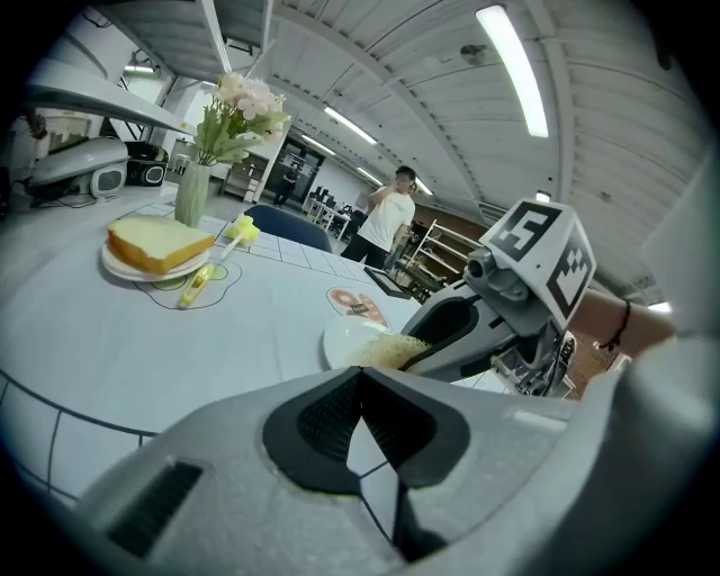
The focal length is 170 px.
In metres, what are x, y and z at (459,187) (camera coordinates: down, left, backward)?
(-2.368, -2.393, -3.431)

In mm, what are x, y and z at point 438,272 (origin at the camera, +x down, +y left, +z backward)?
(-316, -2029, -4204)

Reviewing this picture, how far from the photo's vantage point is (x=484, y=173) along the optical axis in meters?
2.462

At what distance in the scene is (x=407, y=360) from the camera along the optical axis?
0.141 metres

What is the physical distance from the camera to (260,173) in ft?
11.328

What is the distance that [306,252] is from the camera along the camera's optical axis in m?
0.452

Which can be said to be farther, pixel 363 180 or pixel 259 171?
pixel 363 180

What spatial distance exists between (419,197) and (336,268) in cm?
528.5

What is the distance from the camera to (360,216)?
4.705 m

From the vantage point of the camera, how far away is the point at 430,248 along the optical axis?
4527mm

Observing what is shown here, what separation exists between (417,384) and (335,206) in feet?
17.358

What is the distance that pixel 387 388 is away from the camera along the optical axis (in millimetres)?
78

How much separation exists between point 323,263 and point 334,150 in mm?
5478

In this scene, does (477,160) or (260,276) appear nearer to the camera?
(260,276)

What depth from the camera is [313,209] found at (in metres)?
4.821

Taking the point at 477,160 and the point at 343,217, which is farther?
the point at 343,217

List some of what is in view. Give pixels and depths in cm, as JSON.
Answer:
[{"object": "plate", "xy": [340, 340], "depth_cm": 21.2}]

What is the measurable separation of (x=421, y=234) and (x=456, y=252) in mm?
1112
